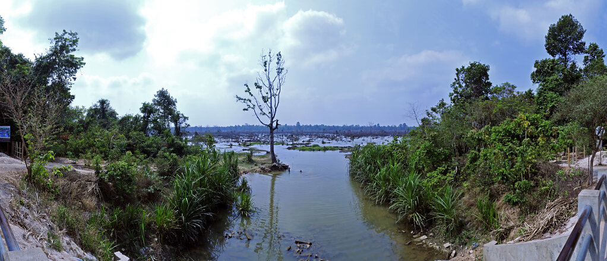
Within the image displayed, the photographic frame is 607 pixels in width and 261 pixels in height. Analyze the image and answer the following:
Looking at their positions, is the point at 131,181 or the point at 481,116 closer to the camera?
the point at 131,181

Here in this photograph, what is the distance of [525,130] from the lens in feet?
22.6

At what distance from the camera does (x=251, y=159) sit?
18750 millimetres

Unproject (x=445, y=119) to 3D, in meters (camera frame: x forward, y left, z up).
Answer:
(9.80, -5.00, 0.40)

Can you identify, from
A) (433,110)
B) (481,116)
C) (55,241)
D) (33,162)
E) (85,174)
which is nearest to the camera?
(55,241)

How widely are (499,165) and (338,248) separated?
401 centimetres

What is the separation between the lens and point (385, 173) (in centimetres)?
921

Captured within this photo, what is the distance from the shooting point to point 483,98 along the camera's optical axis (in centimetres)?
1455

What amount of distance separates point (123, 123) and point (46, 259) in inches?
680

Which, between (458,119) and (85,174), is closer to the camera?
(85,174)

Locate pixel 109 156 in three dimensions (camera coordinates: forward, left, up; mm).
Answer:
(7945, 5548, -748)

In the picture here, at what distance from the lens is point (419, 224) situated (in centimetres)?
670

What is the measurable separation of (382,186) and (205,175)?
5.58 m

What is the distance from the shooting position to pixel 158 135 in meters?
16.3

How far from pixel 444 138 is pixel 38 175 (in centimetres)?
1034

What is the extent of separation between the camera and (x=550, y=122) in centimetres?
691

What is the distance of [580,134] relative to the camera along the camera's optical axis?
6.26 meters

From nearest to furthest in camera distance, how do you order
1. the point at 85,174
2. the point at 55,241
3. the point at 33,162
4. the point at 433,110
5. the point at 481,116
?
the point at 55,241 < the point at 33,162 < the point at 85,174 < the point at 481,116 < the point at 433,110

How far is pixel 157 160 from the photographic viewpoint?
31.8 ft

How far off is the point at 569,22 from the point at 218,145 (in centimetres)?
3750

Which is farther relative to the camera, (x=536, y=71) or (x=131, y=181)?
(x=536, y=71)

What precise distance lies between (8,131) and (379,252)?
11026mm

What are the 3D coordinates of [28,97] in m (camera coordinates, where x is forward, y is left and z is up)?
(11.10, 11.01, 1.31)
